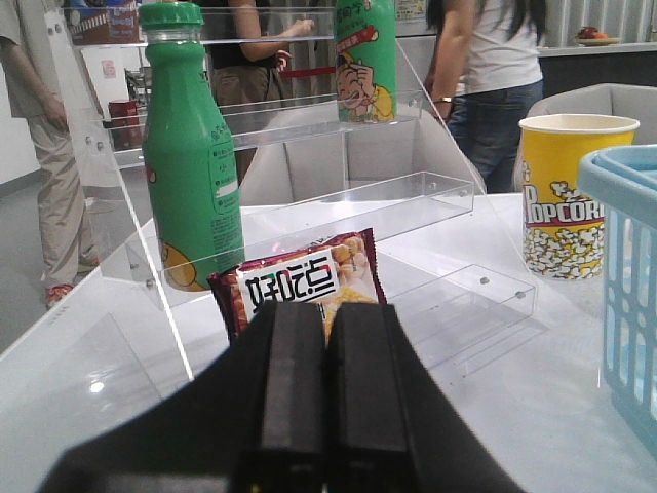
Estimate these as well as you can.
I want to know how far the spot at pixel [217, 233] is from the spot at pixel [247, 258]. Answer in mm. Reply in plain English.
From the spot at pixel [217, 233] to the spot at pixel [247, 258] it is 30 mm.

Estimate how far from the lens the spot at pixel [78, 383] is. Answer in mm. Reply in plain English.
The spot at pixel [78, 383] appears at a camera distance of 448 mm.

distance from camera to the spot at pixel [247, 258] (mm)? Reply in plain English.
In camera coordinates, the spot at pixel [247, 258] has a depth of 385 mm.

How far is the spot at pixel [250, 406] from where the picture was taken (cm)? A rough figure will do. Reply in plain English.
The spot at pixel [250, 406] appears at a camera distance of 7 cm.

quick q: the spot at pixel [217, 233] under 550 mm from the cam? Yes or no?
yes

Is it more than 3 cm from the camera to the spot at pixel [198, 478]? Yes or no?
yes

